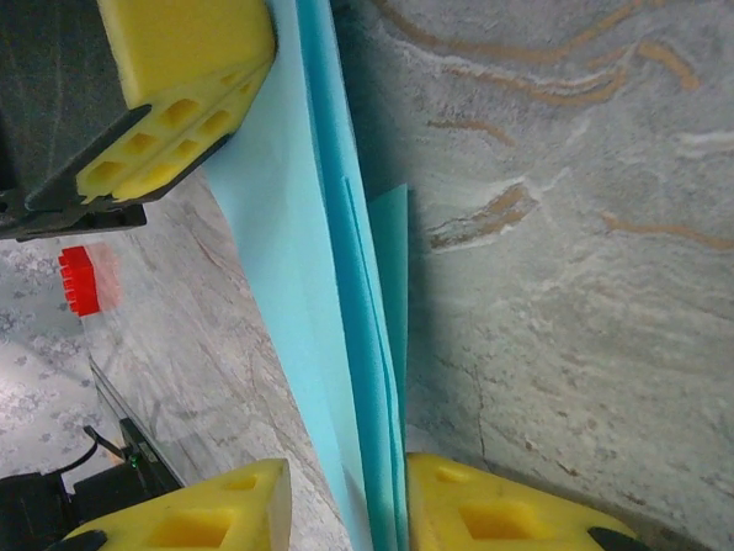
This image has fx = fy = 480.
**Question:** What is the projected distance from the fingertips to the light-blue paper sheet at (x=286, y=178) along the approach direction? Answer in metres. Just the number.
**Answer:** 0.055

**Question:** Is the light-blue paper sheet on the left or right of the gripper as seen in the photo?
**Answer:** left

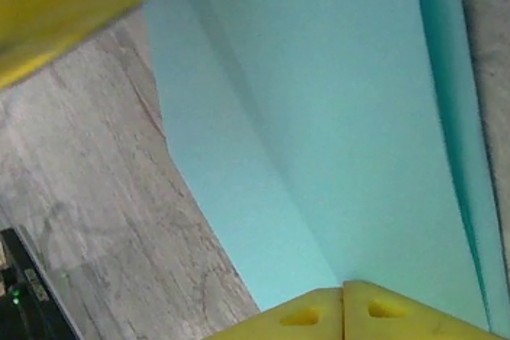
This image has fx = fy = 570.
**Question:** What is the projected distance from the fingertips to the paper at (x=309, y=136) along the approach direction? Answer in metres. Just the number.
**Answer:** 0.013

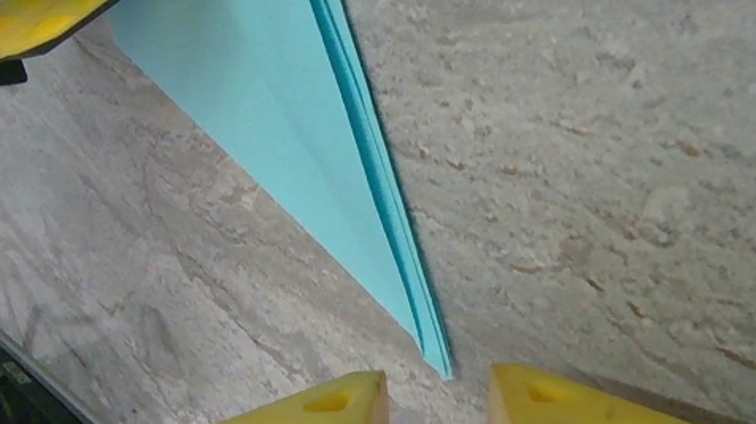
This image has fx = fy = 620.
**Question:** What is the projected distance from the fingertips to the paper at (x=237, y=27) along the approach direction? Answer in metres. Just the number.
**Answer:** 0.070

